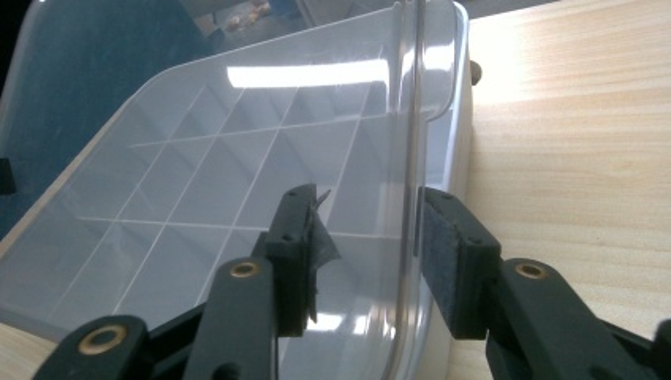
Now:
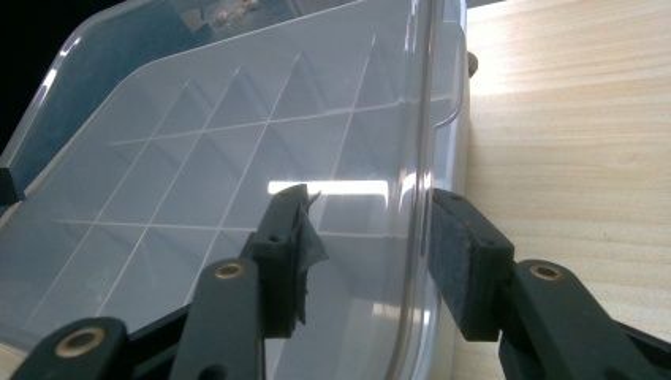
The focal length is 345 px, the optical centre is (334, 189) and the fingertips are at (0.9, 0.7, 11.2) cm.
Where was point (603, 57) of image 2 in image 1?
[603, 68]
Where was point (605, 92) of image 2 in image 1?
[603, 102]
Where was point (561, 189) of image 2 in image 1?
[557, 194]
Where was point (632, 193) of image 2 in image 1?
[625, 200]
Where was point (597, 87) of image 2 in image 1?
[596, 97]
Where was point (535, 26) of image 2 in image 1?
[539, 36]
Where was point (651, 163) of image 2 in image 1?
[644, 171]
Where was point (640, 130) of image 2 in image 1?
[635, 139]
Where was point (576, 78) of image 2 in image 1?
[576, 88]
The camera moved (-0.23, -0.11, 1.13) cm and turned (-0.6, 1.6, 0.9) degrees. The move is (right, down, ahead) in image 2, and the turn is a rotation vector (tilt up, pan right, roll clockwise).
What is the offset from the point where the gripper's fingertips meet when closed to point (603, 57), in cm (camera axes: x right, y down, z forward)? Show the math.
In image 1: (603, 68)
Lens distortion: small
Without the rotation = (603, 68) rotated by (0.6, -1.6, -0.9) degrees = (587, 62)
Shift in x = 587 - 603 = -16 px
Pixels from centre = 587 - 334 = 253 px
Depth = (focal length · move right - pixels from centre · move ahead) / shift = (345 · (-0.23) - 253 · 1.13) / (-16) = (-79.35 - 285.89) / (-16) = -365.24 / (-16) = 22.8 cm
Right of the camera ≈ 18.0 cm
Down from the camera ≈ -8.8 cm
From the fingertips = (right, down, depth) - fingertips = (18.0, -8.8, 22.8) - (0.9, 0.7, 11.2) = (17.1, -9.5, 11.6) cm
Between the fingers? no
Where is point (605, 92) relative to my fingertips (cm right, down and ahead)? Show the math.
In image 1: (603, 102)
Lens distortion: small
Without the rotation = (603, 102) rotated by (0.6, -1.6, -0.9) degrees = (587, 96)
Shift in x = 587 - 605 = -18 px
Pixels from centre = 587 - 334 = 253 px
Depth = (focal length · move right - pixels from centre · move ahead) / shift = (345 · (-0.23) - 253 · 1.13) / (-18) = (-79.35 - 285.89) / (-18) = -365.24 / (-18) = 20.3 cm
Right of the camera ≈ 16.1 cm
Down from the camera ≈ -5.8 cm
From the fingertips = (right, down, depth) - fingertips = (16.1, -5.8, 20.3) - (0.9, 0.7, 11.2) = (15.2, -6.5, 9.1) cm
Between the fingers? no
